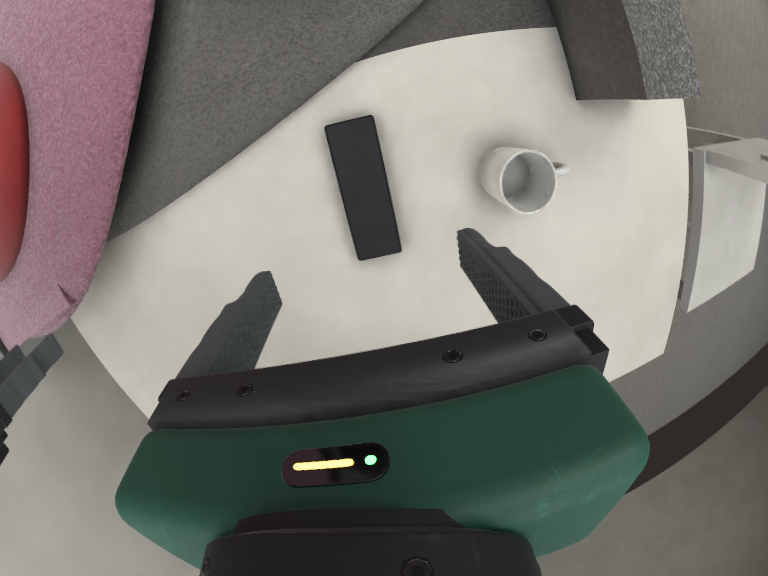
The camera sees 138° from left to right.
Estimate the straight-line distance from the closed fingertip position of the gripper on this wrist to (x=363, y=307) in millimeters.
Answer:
290

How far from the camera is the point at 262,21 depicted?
243 mm

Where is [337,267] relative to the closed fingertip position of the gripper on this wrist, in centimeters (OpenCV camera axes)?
(-5.4, -1.7, 25.4)

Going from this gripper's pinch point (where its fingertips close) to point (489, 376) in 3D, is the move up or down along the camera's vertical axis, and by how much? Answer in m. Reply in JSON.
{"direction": "down", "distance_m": 0.029}

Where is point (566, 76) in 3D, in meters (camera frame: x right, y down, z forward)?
(0.250, -0.289, 0.320)

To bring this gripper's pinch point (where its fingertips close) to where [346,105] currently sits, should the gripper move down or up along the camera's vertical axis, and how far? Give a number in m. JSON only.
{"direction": "up", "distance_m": 0.208}

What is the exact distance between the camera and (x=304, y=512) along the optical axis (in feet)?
0.118

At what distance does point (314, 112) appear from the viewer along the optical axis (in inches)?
13.44

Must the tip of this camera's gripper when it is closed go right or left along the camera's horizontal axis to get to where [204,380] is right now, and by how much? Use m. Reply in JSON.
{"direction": "left", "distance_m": 0.039}

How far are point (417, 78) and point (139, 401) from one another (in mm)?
843

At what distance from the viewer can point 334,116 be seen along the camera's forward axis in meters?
0.346

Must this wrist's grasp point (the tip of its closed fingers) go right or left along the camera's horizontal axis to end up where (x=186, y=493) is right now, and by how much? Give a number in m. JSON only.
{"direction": "left", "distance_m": 0.026}

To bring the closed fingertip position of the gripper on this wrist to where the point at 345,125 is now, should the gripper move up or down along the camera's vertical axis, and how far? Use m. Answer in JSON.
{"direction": "up", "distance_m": 0.177}

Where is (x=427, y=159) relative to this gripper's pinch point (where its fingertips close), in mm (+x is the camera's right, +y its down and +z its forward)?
(65, -150, 191)

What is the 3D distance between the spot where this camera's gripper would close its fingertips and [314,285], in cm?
28.0

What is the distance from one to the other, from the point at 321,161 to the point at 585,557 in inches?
162.89

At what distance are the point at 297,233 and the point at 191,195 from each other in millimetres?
166

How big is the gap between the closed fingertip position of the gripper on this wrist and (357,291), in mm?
275

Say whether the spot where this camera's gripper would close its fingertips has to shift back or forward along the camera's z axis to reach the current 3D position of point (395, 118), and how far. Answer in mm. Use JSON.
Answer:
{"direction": "forward", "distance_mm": 166}

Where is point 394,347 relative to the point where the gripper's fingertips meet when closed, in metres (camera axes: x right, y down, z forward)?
(0.013, 0.026, -0.109)
